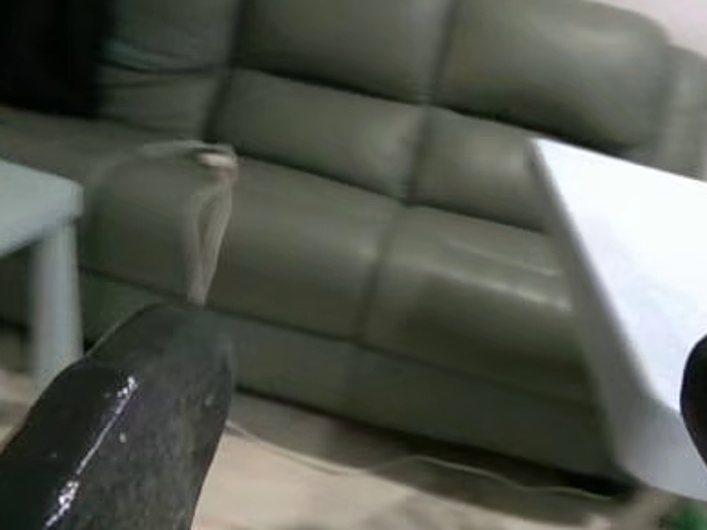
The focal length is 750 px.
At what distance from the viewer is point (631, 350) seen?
421mm

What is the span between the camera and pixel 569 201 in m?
0.725

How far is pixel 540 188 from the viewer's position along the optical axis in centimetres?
79.2

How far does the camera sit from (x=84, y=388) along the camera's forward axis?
7.2 cm

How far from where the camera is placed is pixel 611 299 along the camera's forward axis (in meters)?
0.499

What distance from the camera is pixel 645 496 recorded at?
77.5 cm

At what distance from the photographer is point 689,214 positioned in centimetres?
79.1

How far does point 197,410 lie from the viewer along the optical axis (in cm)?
8.7
